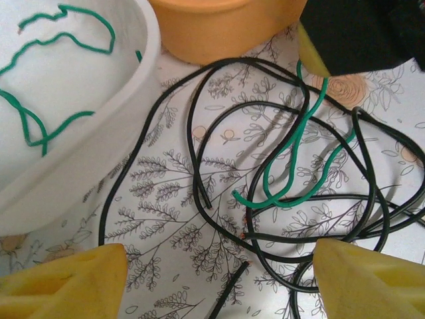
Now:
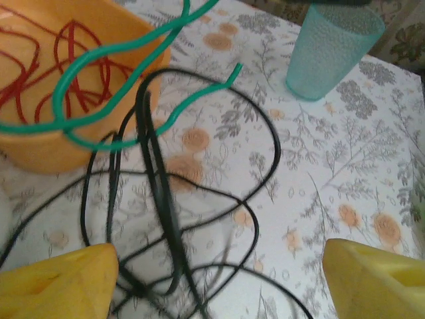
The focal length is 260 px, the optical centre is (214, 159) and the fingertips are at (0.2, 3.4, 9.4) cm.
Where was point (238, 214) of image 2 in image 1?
[406, 153]
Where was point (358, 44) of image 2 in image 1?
out of view
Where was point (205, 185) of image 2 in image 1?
[367, 106]
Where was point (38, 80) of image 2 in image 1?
out of view
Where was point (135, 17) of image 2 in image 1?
out of view
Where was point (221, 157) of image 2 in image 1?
[393, 76]
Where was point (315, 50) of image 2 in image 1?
out of view
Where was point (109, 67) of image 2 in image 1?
out of view
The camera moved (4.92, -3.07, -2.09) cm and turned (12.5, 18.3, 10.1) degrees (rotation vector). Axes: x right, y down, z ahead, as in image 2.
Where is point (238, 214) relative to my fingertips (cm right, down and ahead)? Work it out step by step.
Same point in image 1: (406, 153)
Lens distortion: small
Without the rotation = (406, 153) rotated by (-12.5, -18.3, -10.1) degrees = (301, 185)
Parallax in x = 301 - 238 = 63 px
Pixels from centre = 301 - 214 = 87 px
Depth = (focal length × move right - pixels from centre × move ahead) / parallax = (260 × 4.92 - 87 × (-2.09)) / 63 = (1279.2 - (-181.83)) / 63 = 1461.03 / 63 = 23.2 cm
Right of the camera = (x - centre x) × depth / focal length = (238 - 214) × 23.2 / 260 = 2.1 cm
Down from the camera = (y - centre y) × depth / focal length = (214 - 159) × 23.2 / 260 = 4.9 cm
Offset = (right, down, depth) - fingertips = (2.1, 4.9, 23.2) - (0.2, 3.4, 9.4) = (1.9, 1.5, 13.8) cm
Between the fingers? no
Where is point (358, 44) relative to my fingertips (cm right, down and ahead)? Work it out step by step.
Same point in image 1: out of view, so can't triangulate
Depth by eye ≈ 24.3 cm
Right of the camera ≈ 13.6 cm
Down from the camera ≈ -10.9 cm
Offset = (right, down, depth) - fingertips = (13.6, -10.9, 24.3) - (0.2, 3.4, 9.4) = (13.4, -14.3, 14.9) cm
Between the fingers? no
